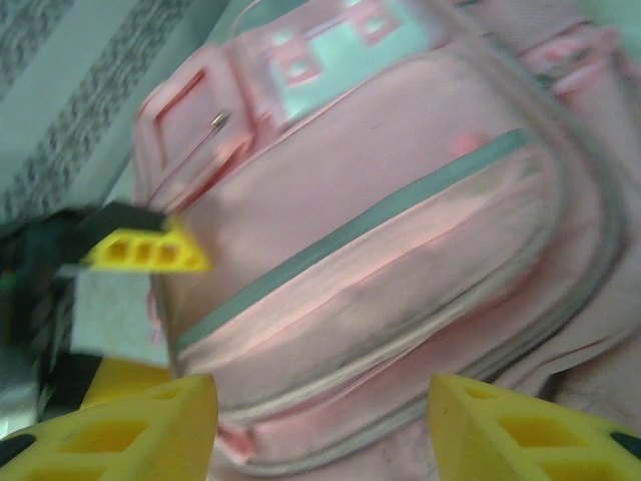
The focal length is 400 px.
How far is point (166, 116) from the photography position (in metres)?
0.353

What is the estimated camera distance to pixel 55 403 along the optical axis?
200 mm

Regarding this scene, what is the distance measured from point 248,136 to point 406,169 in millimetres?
116

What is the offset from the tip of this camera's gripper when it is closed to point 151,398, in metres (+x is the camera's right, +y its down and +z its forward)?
(-0.034, -0.005, -0.016)

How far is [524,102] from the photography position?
7.75 inches

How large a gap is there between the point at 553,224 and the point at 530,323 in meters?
0.043

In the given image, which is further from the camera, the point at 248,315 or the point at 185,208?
the point at 185,208

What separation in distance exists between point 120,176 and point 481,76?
657mm

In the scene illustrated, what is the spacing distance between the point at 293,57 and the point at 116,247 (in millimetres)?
169

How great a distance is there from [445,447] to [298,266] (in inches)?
4.76

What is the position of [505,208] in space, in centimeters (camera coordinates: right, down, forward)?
(8.0, -1.6, 17.0)

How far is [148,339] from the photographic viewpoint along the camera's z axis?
404mm

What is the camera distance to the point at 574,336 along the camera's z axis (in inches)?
6.64

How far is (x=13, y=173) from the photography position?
0.586 meters

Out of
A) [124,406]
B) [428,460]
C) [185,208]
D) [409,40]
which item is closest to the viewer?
[124,406]

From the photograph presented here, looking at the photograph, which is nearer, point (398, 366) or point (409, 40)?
point (398, 366)

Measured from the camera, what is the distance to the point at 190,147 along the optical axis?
300 mm

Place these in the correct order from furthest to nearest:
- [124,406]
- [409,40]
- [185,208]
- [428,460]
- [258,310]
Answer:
[185,208] → [409,40] → [258,310] → [428,460] → [124,406]

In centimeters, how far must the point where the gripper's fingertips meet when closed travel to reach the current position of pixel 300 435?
11.4

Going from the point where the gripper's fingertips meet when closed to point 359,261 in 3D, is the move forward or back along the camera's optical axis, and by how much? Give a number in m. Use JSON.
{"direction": "forward", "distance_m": 0.091}

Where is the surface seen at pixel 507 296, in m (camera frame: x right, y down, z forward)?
(0.083, 0.023, 0.174)

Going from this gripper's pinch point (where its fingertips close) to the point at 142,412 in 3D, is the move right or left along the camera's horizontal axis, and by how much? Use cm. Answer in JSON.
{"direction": "left", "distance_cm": 3.3}

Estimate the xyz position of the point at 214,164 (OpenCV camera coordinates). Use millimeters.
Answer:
(-72, -54, 268)

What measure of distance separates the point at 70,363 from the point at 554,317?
259 mm

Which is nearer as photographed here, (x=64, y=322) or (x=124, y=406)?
(x=124, y=406)

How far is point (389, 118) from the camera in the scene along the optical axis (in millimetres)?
221

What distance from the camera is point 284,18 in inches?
12.03
